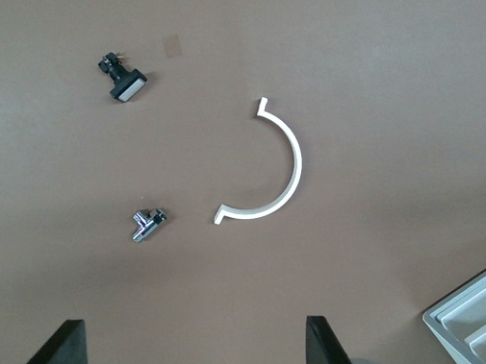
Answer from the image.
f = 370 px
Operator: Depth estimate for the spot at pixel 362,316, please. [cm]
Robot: 60.1 cm.
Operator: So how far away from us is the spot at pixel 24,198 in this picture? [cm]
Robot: 54.7 cm.
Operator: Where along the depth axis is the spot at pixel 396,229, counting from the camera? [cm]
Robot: 58.1 cm.
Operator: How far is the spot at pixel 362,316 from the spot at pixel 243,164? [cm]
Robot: 31.2 cm.
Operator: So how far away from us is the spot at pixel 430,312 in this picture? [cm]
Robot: 59.2 cm.
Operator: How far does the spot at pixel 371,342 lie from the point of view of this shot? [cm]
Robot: 60.9 cm.
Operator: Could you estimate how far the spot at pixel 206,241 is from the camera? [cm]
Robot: 57.0 cm.
